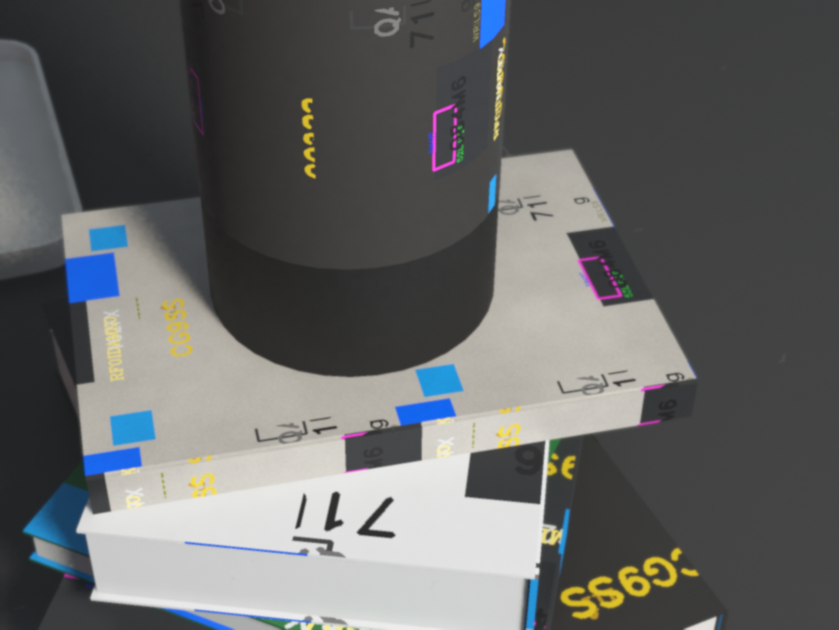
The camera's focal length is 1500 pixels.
1. What's the z-distance of point (61, 612) from the camera (mm)? Digits only.
440
2. Depth to point (356, 526), please. Report lengths in mm. Digits only.
409
3. Tell me the distance from the camera to the book at (289, 425). Report lengths in mm. Digits only.
418
4. Let me know the depth of point (282, 386). Report lengths in mm. Digits only.
429
5. Find the depth of point (379, 101). Report lengths in mm. Digits only.
373
